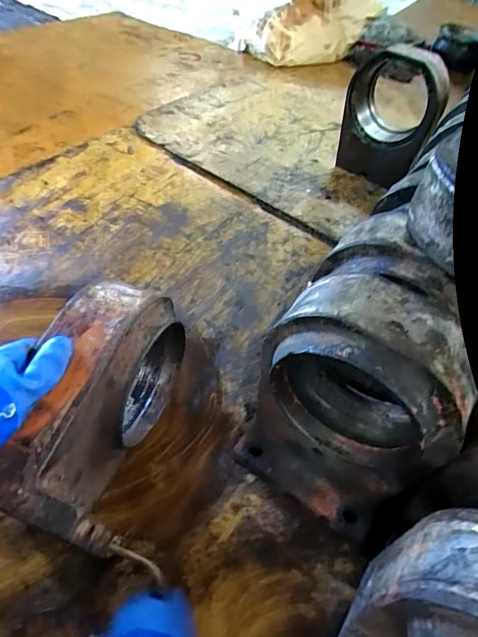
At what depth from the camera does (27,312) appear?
2.501ft

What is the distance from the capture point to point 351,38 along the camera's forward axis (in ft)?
5.430

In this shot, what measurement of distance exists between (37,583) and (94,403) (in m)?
0.254

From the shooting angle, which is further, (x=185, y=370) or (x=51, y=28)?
(x=51, y=28)

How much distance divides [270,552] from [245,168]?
0.941m

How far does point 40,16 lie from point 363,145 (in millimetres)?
1737

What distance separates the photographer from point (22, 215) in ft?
3.114

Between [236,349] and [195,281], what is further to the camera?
[195,281]

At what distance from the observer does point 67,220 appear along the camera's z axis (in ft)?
3.114

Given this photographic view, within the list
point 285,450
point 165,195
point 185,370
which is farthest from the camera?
point 165,195

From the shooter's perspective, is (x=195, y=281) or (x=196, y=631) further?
(x=195, y=281)

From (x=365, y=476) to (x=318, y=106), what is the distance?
1.304m

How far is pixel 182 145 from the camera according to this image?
1.174 metres

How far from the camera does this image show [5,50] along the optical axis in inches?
61.55

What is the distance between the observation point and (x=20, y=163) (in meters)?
1.069

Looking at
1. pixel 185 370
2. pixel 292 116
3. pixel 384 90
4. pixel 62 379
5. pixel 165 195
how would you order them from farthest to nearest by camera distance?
pixel 384 90 > pixel 292 116 > pixel 165 195 > pixel 185 370 > pixel 62 379

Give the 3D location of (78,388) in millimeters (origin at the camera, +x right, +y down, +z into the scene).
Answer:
(-164, 72, 416)

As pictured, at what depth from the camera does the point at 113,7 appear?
78.61 inches

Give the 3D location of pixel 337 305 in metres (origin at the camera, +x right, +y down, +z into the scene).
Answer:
(0.098, -0.013, 0.406)

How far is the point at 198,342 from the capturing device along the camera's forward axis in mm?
742

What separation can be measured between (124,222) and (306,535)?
74.7cm

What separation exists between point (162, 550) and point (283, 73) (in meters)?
1.660

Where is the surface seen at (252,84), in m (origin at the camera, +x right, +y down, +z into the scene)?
(0.047, -0.843, 1.472)
